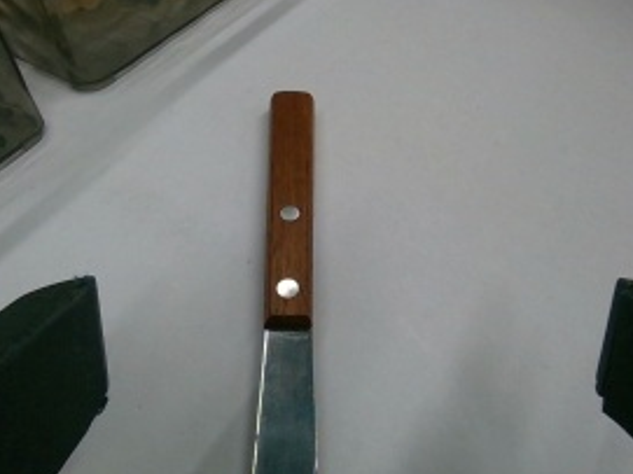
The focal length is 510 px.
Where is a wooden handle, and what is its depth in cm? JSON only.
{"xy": [290, 178], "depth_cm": 16.3}
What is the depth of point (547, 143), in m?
0.190
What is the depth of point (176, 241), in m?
0.160
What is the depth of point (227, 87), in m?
0.207
